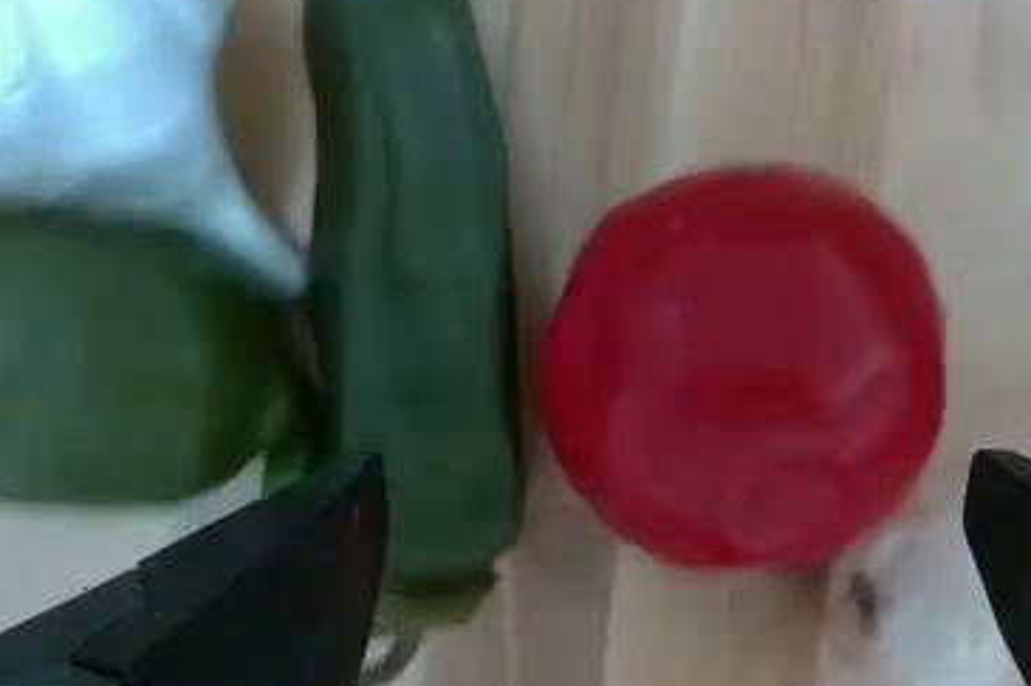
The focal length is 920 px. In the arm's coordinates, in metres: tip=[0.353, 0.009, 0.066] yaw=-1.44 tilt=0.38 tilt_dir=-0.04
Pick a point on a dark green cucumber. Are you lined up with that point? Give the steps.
Dark green cucumber: at (410, 218)
Where the gripper would land: (655, 477)
Error right in the image ≈ -0.037 m
Error up in the image ≈ 0.040 m
Image right, in the arm's axes = (cos(yaw), sin(yaw)) = (cos(-1.44), sin(-1.44)) = (0.130, -0.991)
Image up, in the arm's axes = (-sin(yaw), cos(yaw)) = (0.991, 0.130)
Move = error right × image right + error up × image up = -0.037 × (0.130, -0.991) + 0.040 × (0.991, 0.130) = (0.035, 0.042) m
Goal = tip + move = (0.353, 0.009) + (0.035, 0.042) = (0.388, 0.051) m
Length of the move = √(0.035² + 0.042²) = 0.055 m
Lined up (within 0.02 m)? 0.055 ≥ 0.02, so no
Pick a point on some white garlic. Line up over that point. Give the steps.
White garlic: at (63, 32)
Where the gripper would land: (655, 477)
Error right in the image ≈ -0.083 m
Error up in the image ≈ 0.062 m
Image right, in the arm's axes = (cos(yaw), sin(yaw)) = (cos(-1.44), sin(-1.44)) = (0.130, -0.991)
Image up, in the arm's axes = (-sin(yaw), cos(yaw)) = (0.991, 0.130)
Move = error right × image right + error up × image up = -0.083 × (0.130, -0.991) + 0.062 × (0.991, 0.130) = (0.051, 0.090) m
Goal = tip + move = (0.353, 0.009) + (0.051, 0.090) = (0.404, 0.099) m
Length of the move = √(0.051² + 0.090²) = 0.103 m
Already lined up (within 0.02 m)? 0.103 ≥ 0.02, so no
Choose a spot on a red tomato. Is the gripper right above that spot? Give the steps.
Red tomato: at (741, 365)
Where the gripper would land: (655, 477)
Error right in the image ≈ 0.011 m
Error up in the image ≈ 0.016 m
Image right, in the arm's axes = (cos(yaw), sin(yaw)) = (cos(-1.44), sin(-1.44)) = (0.130, -0.991)
Image up, in the arm's axes = (-sin(yaw), cos(yaw)) = (0.991, 0.130)
Move = error right × image right + error up × image up = 0.011 × (0.130, -0.991) + 0.016 × (0.991, 0.130) = (0.017, -0.009) m
Goal = tip + move = (0.353, 0.009) + (0.017, -0.009) = (0.370, 0.000) m
Length of the move = √(0.017² + (-0.009)²) = 0.019 m
Lined up (within 0.02 m)? 0.019 < 0.02, so yes
